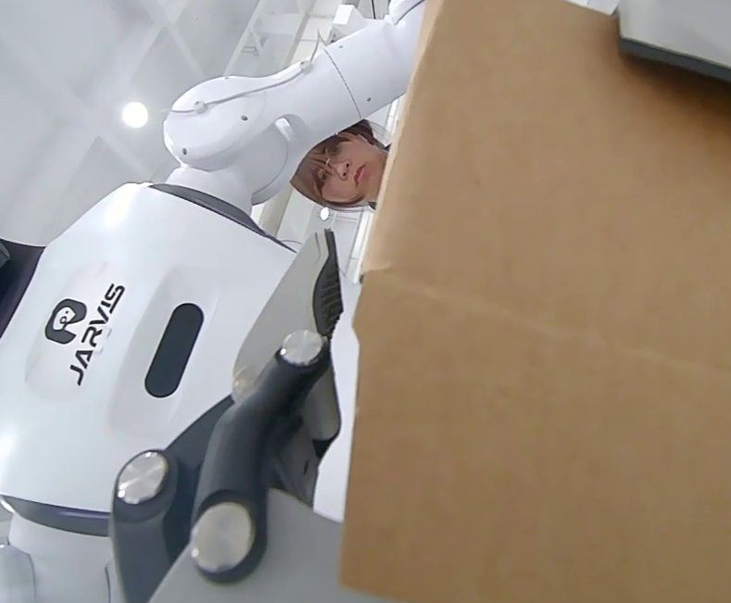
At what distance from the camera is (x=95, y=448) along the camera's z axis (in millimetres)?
330

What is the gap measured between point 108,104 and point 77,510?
4.730 metres

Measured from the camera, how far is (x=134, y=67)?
13.266 feet

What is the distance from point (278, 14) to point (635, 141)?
19.947ft

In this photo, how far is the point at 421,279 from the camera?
0.064m

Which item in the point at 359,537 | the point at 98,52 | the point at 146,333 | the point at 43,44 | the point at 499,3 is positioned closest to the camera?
the point at 359,537

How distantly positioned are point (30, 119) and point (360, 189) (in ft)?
13.976

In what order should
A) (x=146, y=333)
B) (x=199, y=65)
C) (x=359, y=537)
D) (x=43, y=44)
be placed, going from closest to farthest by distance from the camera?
(x=359, y=537) < (x=146, y=333) < (x=43, y=44) < (x=199, y=65)

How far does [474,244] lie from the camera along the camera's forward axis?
0.066 meters

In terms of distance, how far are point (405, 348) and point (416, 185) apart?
0.026 meters

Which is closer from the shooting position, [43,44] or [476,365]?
[476,365]

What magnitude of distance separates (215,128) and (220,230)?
12.9cm

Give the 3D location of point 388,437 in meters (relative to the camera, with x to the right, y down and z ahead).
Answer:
(0.003, 0.017, 0.060)

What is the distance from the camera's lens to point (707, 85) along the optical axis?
0.245ft

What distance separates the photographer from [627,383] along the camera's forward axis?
0.197 ft

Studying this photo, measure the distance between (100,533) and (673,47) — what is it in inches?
18.55

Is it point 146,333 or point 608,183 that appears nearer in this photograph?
point 608,183

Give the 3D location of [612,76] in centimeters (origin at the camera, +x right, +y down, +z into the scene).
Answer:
(4.7, -4.3, 7.5)

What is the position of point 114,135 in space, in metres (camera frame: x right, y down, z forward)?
(-2.395, -1.557, 4.132)

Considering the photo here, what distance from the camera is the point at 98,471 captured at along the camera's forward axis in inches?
13.23

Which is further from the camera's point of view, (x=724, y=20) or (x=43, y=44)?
(x=43, y=44)

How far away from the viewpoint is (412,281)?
0.064 meters

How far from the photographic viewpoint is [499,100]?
73mm
